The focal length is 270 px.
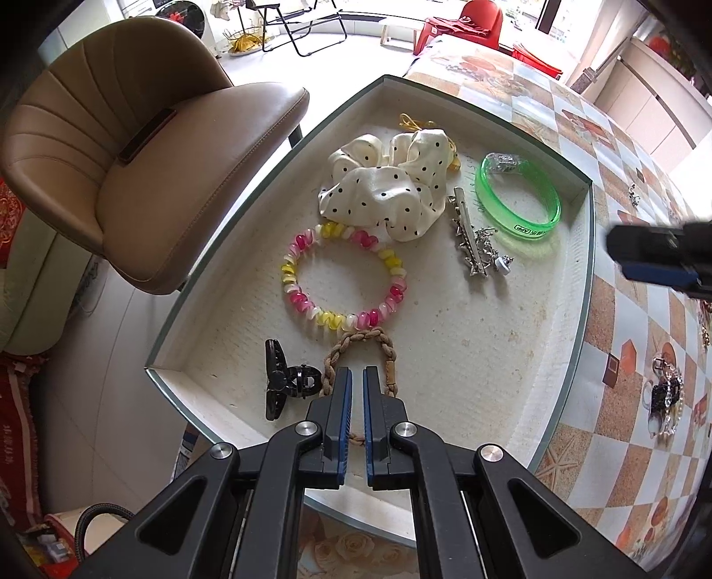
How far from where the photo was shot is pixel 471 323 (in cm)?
15.5

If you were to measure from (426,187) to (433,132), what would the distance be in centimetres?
3.4

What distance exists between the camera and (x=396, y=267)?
159 mm

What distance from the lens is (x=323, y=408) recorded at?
3.72 inches

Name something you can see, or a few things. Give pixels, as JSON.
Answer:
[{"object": "yellow cord", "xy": [416, 123]}]

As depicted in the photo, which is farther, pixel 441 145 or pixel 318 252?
pixel 318 252

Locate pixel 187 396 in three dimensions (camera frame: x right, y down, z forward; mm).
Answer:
(-96, 52, 126)

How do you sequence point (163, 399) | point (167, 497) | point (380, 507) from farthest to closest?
1. point (163, 399)
2. point (380, 507)
3. point (167, 497)

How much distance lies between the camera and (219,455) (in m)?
0.063

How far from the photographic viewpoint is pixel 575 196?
7.00 inches

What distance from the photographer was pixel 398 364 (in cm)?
14.9

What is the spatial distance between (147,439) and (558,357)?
1.066m

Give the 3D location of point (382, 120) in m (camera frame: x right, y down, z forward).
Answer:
(0.020, -0.161, 0.201)

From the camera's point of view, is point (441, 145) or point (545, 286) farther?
point (545, 286)

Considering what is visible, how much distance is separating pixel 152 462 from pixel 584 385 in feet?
3.615

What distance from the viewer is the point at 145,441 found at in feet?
2.081

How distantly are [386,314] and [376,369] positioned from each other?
0.040m

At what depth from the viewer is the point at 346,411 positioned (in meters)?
0.093
